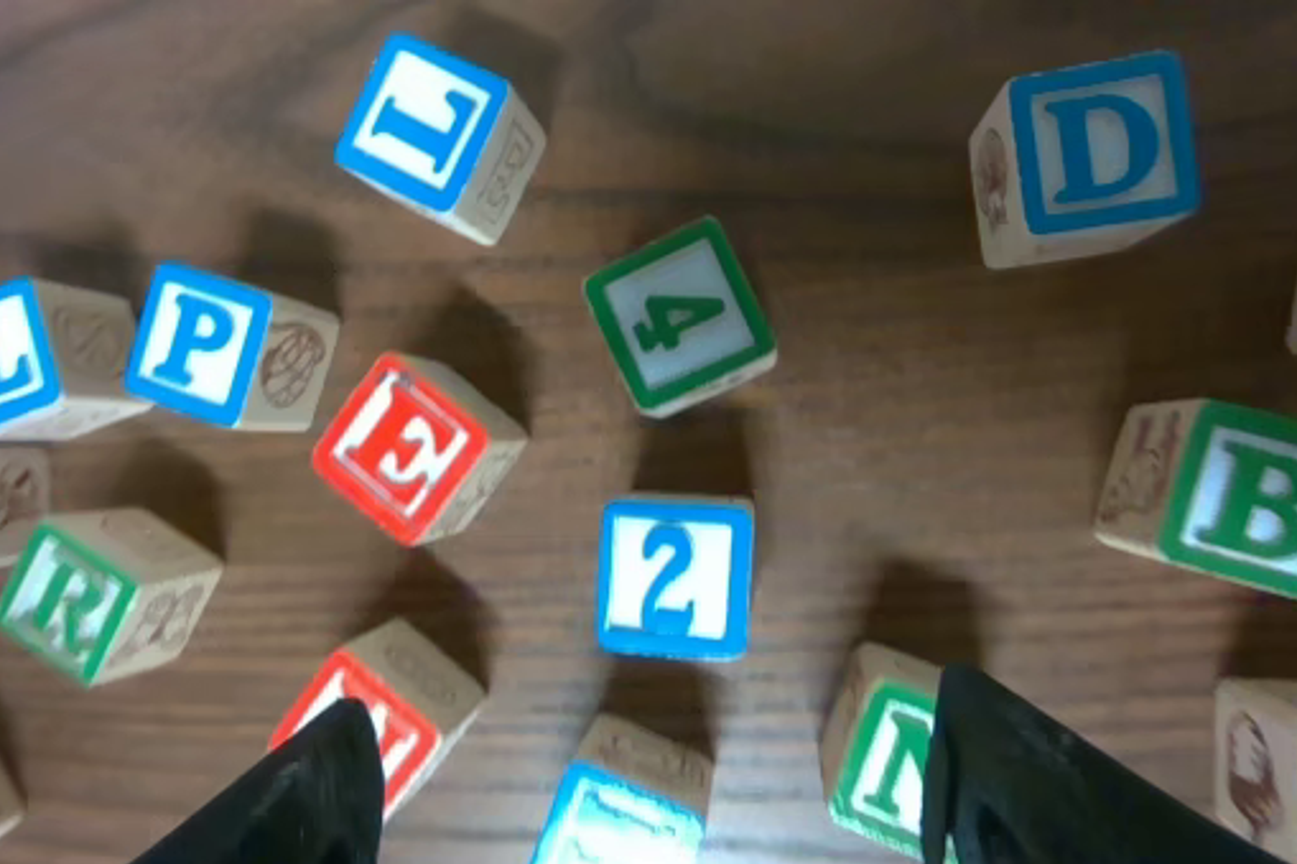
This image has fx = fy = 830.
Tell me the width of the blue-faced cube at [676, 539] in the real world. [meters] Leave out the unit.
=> 0.029
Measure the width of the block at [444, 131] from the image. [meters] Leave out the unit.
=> 0.039
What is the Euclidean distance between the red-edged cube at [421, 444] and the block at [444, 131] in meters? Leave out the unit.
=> 0.065
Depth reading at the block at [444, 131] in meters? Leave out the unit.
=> 0.170
